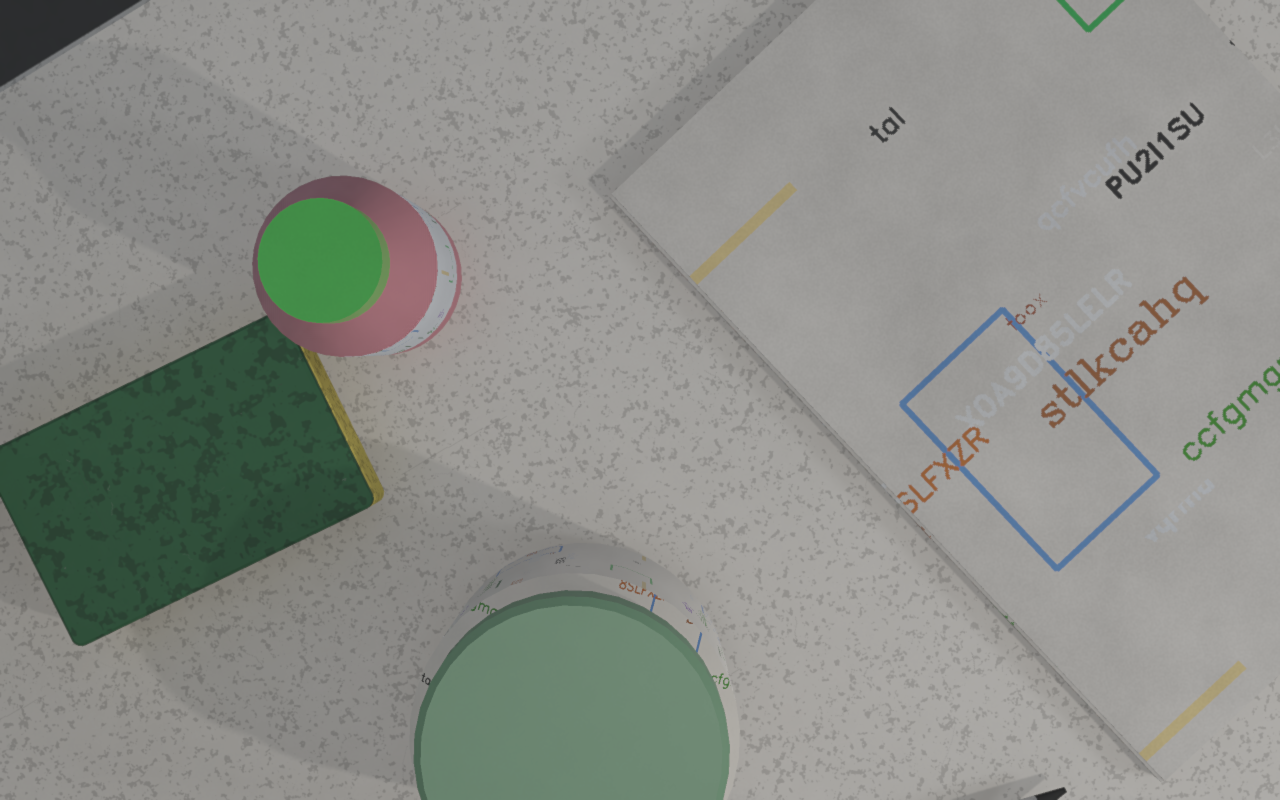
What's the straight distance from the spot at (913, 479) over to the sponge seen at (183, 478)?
21.1 centimetres.
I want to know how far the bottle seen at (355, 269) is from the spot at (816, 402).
15.7 centimetres.
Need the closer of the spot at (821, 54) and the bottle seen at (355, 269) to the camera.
The bottle seen at (355, 269).
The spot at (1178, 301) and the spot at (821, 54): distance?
12.7 centimetres.
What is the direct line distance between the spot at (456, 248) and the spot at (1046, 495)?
19.0 centimetres.
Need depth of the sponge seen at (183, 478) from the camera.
50.3 centimetres.
